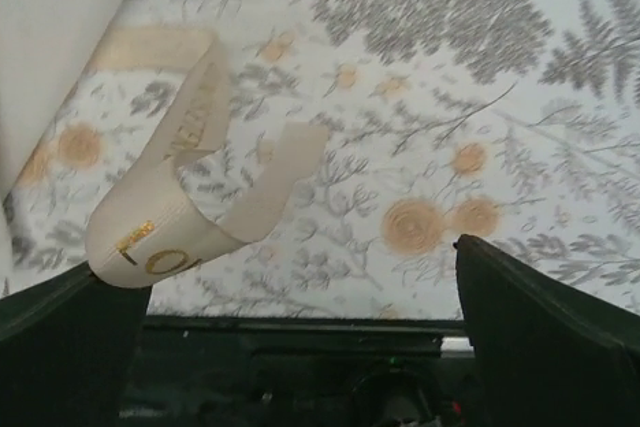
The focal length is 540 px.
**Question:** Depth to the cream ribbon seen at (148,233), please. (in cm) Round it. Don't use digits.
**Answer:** twelve centimetres

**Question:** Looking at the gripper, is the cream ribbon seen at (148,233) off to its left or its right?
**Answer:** left

